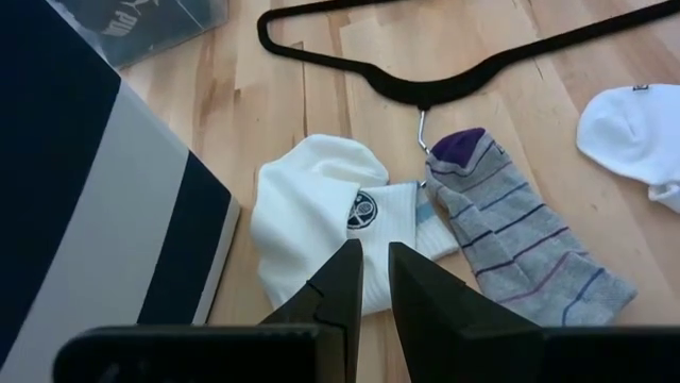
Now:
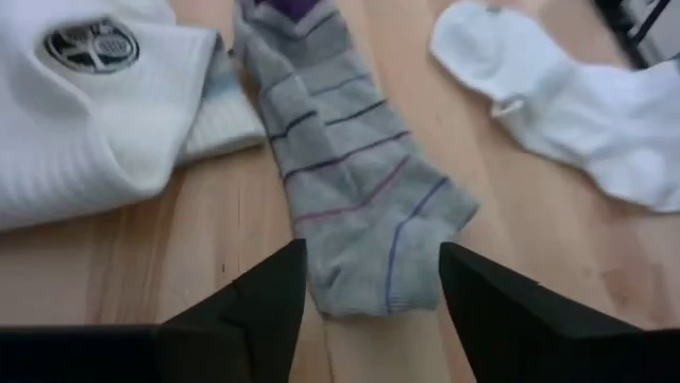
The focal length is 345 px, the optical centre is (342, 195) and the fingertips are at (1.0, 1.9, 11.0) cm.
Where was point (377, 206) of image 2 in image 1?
[547, 292]
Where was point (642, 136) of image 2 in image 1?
out of view
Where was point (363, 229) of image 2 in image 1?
[539, 309]
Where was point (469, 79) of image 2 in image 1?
[620, 168]
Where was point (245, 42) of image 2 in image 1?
[437, 191]
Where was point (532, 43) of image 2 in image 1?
out of view
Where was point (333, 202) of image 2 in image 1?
[513, 291]
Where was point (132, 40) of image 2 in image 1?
[372, 201]
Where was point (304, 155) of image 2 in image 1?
[487, 260]
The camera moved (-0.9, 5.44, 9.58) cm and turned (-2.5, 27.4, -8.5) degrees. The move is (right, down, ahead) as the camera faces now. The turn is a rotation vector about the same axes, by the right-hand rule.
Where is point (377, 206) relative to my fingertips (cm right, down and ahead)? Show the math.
In image 1: (547, 292)
Lens distortion: small
Corrected for the turn = (547, 292) rotated by (2.5, -27.4, 8.5) degrees = (349, 278)
Disparity in y = 278 − 206 = 72 px
Pixels from centre = 278 − 195 = 83 px
Depth = (focal length × move down − pixels from centre × move ahead) ÷ disparity = (345 × 5.44 − 83 × 9.58) ÷ 72 = (1876.8 − 795.14) ÷ 72 = 1081.66 ÷ 72 = 15.0 cm
Right of the camera = (x − centre x) × depth ÷ focal length = (377 − 342) × 15.0 ÷ 345 = 1.5 cm
Down from the camera = (y − centre y) × depth ÷ focal length = (206 − 195) × 15.0 ÷ 345 = 0.5 cm
Offset = (right, down, depth) − fingertips = (1.5, 0.5, 15.0) − (1.0, 1.9, 11.0) = (0.5, -1.4, 4.0) cm
If I closed now, would that point be between the fingertips? no
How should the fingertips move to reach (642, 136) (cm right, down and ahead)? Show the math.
In image 1: out of view, so can't triangulate
Depth ≈ 19.1 cm
Right of the camera ≈ 16.8 cm
Down from the camera ≈ -3.3 cm
Offset = (right, down, depth) − fingertips = (16.8, -3.3, 19.1) − (1.0, 1.9, 11.0) = (15.8, -5.2, 8.1) cm
If I closed now, would that point be between the fingertips? no
